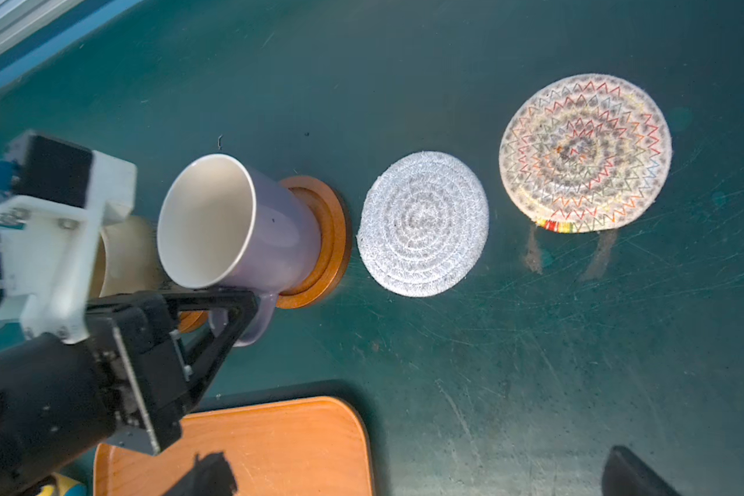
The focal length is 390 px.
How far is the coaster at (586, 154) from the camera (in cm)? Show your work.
True size ≈ 10.4 cm
Opposite edges: (577, 75), (593, 231)
Size in the image = √((593 − 577)² + (231 − 75)²) = 157 px
Depth = focal length × true size ÷ size in the image = 390 × 10.4 ÷ 157 = 25.8 cm
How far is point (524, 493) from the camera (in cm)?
25.5
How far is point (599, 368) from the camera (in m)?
0.250
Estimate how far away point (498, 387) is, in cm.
27.1
